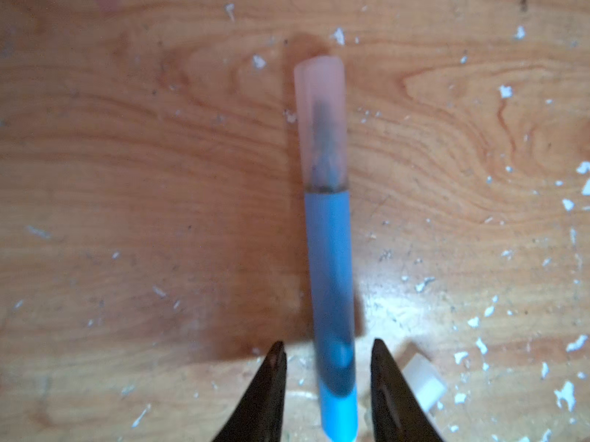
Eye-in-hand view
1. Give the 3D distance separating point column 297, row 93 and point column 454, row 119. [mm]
approx. 58 mm
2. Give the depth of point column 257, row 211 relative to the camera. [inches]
approx. 3.6 in
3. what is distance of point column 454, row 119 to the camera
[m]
approx. 0.084 m
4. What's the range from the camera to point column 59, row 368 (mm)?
approx. 103 mm
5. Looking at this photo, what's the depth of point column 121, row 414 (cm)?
approx. 10.9 cm
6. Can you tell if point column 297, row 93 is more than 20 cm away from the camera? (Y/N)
N
